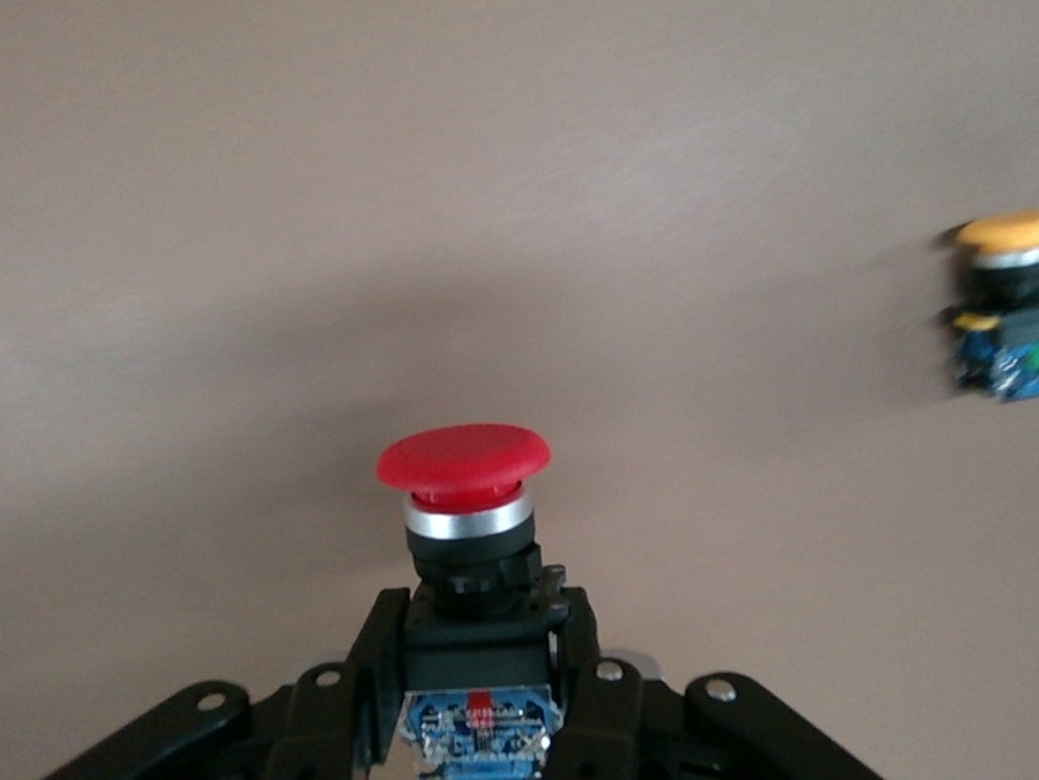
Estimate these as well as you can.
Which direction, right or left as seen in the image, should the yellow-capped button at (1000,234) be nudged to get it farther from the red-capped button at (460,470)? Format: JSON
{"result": "right"}
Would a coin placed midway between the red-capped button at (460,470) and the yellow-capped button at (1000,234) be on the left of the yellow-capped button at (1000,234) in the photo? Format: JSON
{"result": "yes"}
